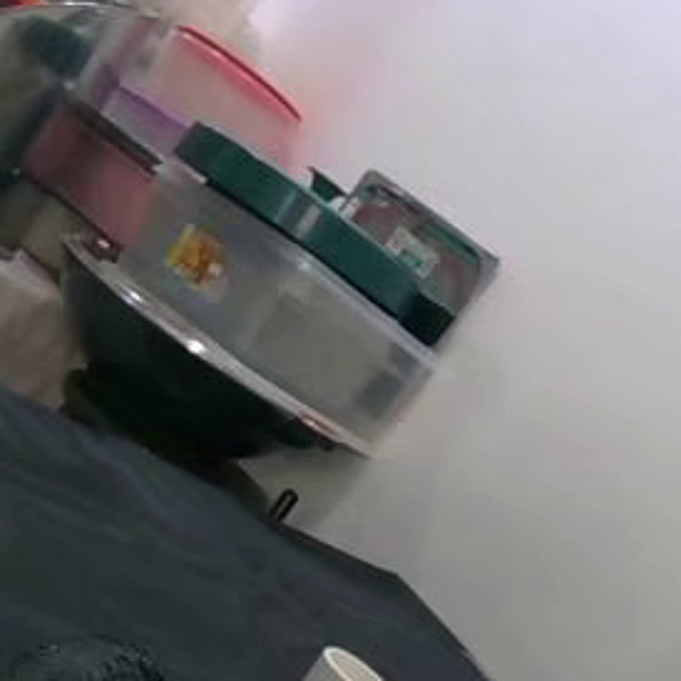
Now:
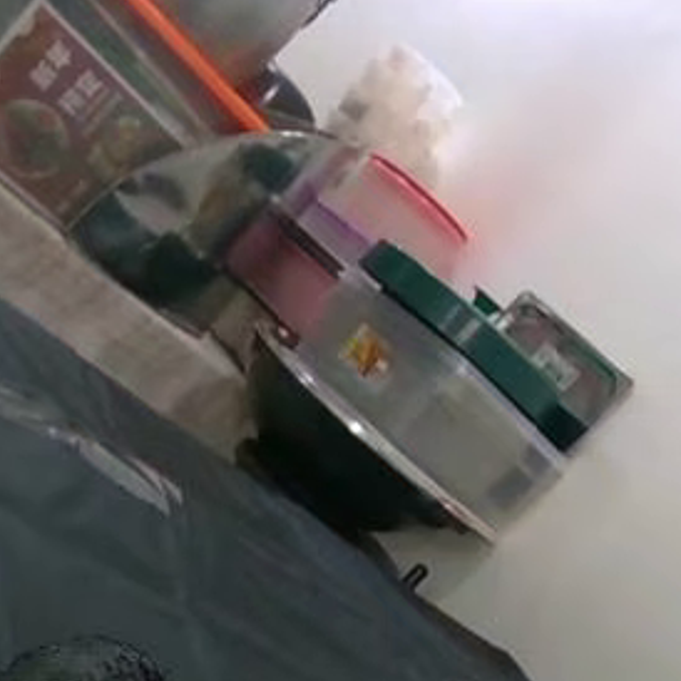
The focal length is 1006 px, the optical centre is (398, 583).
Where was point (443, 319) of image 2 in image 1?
[277, 210]
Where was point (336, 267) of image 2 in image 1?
[152, 160]
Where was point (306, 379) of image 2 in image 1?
[130, 295]
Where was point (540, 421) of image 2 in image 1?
[401, 315]
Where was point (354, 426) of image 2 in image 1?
[193, 344]
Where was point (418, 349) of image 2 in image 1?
[254, 247]
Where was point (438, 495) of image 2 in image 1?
[298, 412]
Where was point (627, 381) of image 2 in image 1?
[493, 260]
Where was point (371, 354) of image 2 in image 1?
[202, 258]
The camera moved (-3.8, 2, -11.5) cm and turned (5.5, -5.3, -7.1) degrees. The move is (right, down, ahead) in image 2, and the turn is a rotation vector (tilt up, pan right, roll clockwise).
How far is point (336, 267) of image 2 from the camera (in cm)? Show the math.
Match in image 1: (152, 160)
Lens distortion: small
With the camera's turn undone = (152, 160) rotated by (-5.5, 5.3, 7.1) degrees = (301, 255)
Parallax in x = 301 − 336 = -35 px
Pixels from centre = 301 − 398 = -97 px
Depth = (focal length × move right − pixels from centre × move ahead) ÷ parallax = (1006 × (-3.8) − (-97) × (-11.5)) ÷ (-35) = (-3822.8 − 1115.5) ÷ (-35) = -4938.3 ÷ (-35) = 141.1 cm
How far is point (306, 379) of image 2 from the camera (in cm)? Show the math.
Match in image 1: (130, 295)
Lens distortion: small
With the camera's turn undone = (130, 295) rotated by (-5.5, 5.3, 7.1) degrees = (262, 377)
Parallax in x = 262 − 306 = -44 px
Pixels from centre = 262 − 398 = -136 px
Depth = (focal length × move right − pixels from centre × move ahead) ÷ parallax = (1006 × (-3.8) − (-136) × (-11.5)) ÷ (-44) = (-3822.8 − 1564) ÷ (-44) = -5386.8 ÷ (-44) = 122.4 cm
